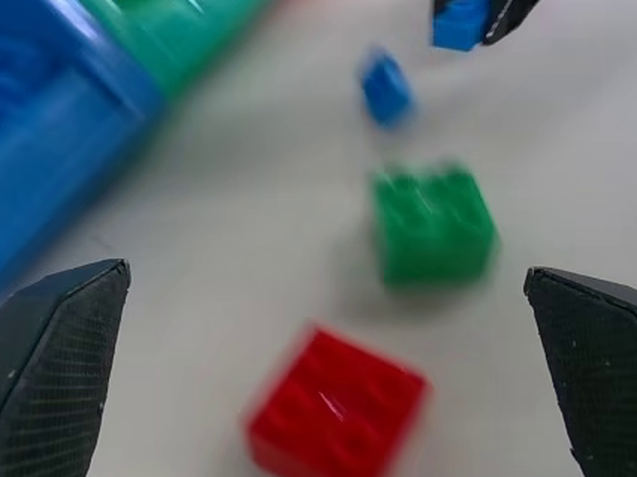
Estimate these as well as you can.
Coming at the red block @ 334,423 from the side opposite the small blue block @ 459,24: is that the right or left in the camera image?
left

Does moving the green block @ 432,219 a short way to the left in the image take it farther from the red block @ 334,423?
no

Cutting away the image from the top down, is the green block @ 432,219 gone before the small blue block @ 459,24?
no

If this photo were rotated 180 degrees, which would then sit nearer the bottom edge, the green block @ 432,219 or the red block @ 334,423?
the green block

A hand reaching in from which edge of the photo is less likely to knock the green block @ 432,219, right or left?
left

